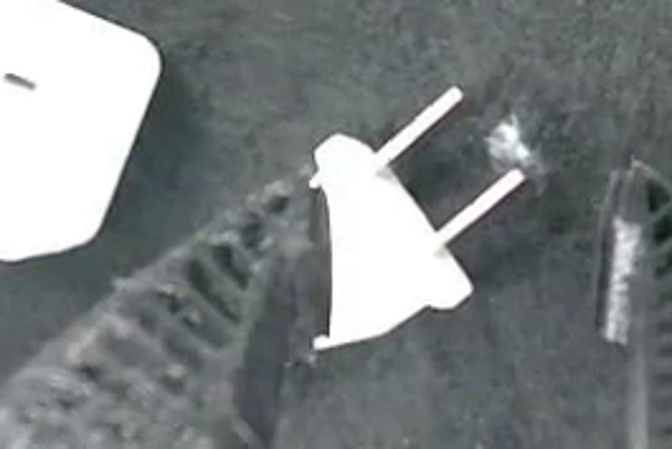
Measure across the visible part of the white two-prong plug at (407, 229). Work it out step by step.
Real size ≈ 2.1 cm
Edges: (375, 149), (438, 307)
Size in the image = √((438 − 375)² + (307 − 149)²) = 170 px
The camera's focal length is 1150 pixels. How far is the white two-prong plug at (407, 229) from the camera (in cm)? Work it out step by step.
Depth = focal length × real size / size in the image = 1150 × 2.1 / 170 = 14.2 cm
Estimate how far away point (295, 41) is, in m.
0.152
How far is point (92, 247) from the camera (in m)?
0.154
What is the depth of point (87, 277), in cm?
15.4
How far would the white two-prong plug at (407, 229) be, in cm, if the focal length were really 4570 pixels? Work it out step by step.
Depth = focal length × real size / size in the image = 4570 × 2.1 / 170 = 56.5 cm
